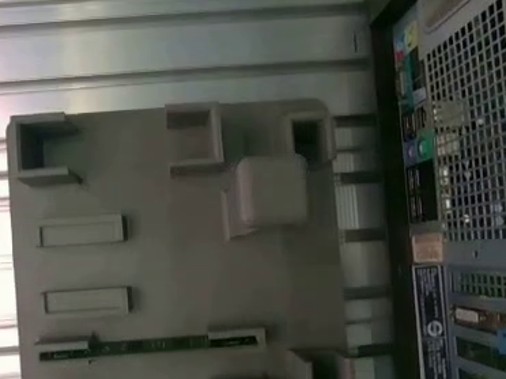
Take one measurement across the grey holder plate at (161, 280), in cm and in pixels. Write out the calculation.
Physical span ≈ 21.6 cm
Opposite edges: (16, 274), (340, 250)
Span in the image = √((340 − 16)² + (274 − 250)²) = 325 px
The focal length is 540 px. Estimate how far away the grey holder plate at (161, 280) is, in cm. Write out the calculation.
Distance from the camera = focal length × physical span / span in the image = 540 × 21.6 / 325 = 35.9 cm
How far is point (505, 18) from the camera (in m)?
0.24
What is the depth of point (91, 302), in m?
0.34
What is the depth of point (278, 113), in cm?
36.3
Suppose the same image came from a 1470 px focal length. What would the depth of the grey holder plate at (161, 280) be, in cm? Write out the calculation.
Distance from the camera = focal length × physical span / span in the image = 1470 × 21.6 / 325 = 97.7 cm
